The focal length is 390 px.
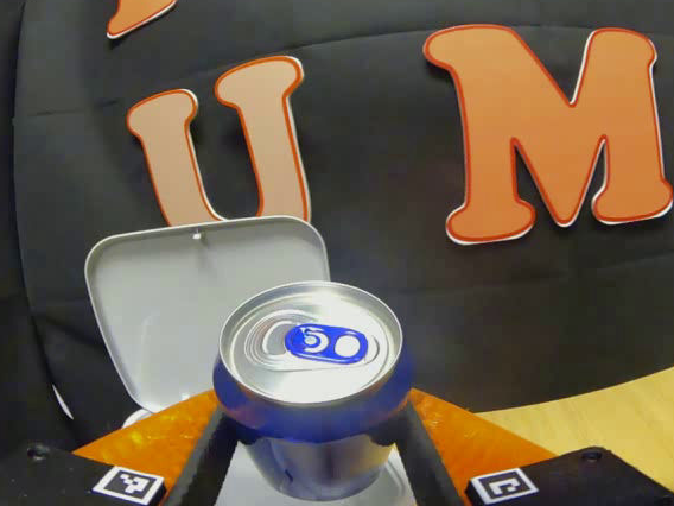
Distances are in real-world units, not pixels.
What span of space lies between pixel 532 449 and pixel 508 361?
0.560m

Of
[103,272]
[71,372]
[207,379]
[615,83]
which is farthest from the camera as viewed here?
[71,372]

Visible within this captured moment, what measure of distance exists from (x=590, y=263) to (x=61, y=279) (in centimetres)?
95.3

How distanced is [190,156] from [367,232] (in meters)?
0.318

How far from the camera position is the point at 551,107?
431 mm

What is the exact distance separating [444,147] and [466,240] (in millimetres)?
151

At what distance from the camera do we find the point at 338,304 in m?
0.118

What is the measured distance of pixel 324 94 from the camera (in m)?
0.504

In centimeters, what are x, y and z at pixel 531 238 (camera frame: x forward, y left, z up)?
(50.2, -28.2, 1.7)

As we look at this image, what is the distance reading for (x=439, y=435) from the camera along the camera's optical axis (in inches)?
4.24

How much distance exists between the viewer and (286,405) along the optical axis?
0.322ft

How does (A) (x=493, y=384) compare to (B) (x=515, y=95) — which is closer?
(B) (x=515, y=95)

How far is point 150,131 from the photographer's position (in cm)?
57.2

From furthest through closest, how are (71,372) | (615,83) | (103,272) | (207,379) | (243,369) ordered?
1. (71,372)
2. (615,83)
3. (207,379)
4. (103,272)
5. (243,369)

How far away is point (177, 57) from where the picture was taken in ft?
1.782

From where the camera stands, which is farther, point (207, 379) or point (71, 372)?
point (71, 372)

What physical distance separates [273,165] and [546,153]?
1.282 ft

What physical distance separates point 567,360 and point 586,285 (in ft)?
0.531

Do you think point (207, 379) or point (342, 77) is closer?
point (207, 379)

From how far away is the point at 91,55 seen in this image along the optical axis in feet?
1.869

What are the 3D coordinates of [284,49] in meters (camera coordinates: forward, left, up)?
(0.503, 0.078, 0.354)

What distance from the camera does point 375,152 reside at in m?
0.512

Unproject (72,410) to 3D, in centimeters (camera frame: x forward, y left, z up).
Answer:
(65.9, 59.4, -44.5)
